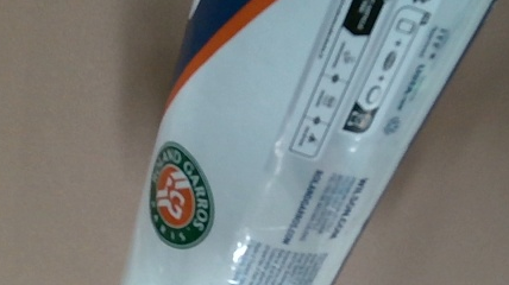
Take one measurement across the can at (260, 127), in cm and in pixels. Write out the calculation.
Actual size ≈ 6.2 cm
Opposite edges: (176, 79), (379, 195)
Size in the image = √((379 - 176)² + (195 - 79)²) = 234 px
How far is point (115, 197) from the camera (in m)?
0.212
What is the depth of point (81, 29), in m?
0.180
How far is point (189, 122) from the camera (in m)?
0.118
